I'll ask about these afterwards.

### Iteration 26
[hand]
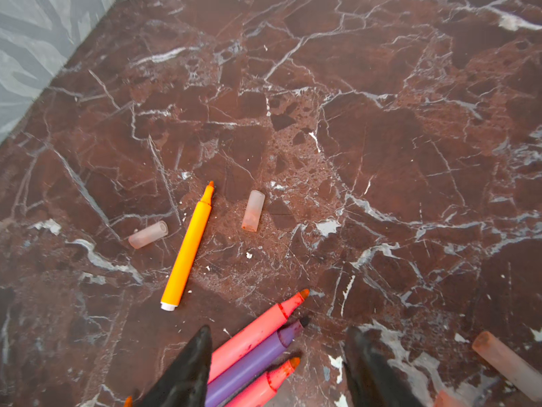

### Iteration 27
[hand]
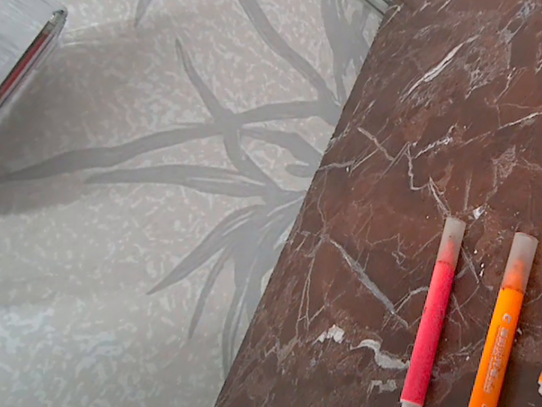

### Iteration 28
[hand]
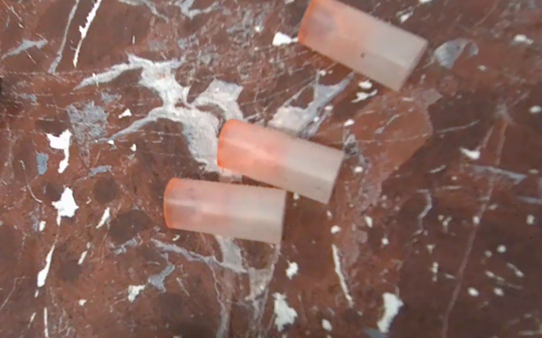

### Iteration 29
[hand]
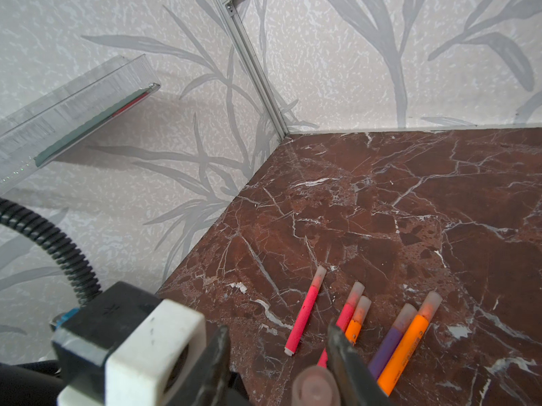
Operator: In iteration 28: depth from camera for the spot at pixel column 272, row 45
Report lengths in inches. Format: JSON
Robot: {"estimate_in": 6.3}
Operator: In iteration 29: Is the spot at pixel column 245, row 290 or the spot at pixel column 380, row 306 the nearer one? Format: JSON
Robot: {"estimate": "spot at pixel column 380, row 306"}
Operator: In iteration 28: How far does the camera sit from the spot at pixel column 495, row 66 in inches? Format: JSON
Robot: {"estimate_in": 6.0}
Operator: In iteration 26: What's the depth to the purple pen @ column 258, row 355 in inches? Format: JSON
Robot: {"estimate_in": 6.9}
